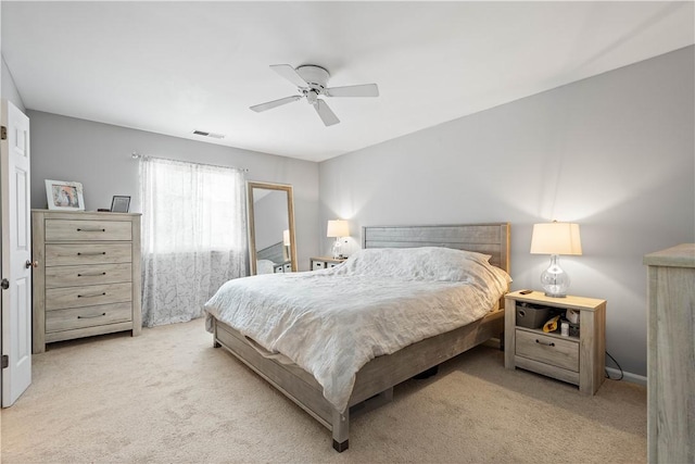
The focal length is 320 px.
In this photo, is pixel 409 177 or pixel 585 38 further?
pixel 409 177

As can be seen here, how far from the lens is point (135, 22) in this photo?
2027 millimetres

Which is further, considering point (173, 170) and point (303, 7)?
point (173, 170)

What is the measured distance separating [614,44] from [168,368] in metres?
4.31

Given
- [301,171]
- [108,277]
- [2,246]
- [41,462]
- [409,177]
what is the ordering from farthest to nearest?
[301,171], [409,177], [108,277], [2,246], [41,462]

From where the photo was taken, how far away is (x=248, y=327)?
2.52m

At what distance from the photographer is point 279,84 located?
9.37ft

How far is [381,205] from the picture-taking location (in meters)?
4.71

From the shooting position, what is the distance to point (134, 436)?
188cm

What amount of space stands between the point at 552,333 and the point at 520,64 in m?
2.16

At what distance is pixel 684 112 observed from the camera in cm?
233

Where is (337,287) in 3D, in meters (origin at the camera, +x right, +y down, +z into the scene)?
(-0.09, 0.49, 2.84)

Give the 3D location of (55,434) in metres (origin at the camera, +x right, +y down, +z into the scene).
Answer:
(-1.72, 1.19, 1.89)

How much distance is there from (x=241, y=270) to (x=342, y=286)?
2.54 metres

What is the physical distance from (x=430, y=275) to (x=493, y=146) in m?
1.56

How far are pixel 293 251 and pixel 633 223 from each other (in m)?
4.33

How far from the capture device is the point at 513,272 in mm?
3275

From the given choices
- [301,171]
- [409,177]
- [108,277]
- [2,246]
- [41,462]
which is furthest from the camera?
[301,171]

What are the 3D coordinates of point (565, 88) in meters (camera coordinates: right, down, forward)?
(1.97, -1.30, 2.90)

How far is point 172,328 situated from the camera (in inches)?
158

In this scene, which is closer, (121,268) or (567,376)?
(567,376)

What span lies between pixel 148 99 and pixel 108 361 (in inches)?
99.6

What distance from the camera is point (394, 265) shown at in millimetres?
3582
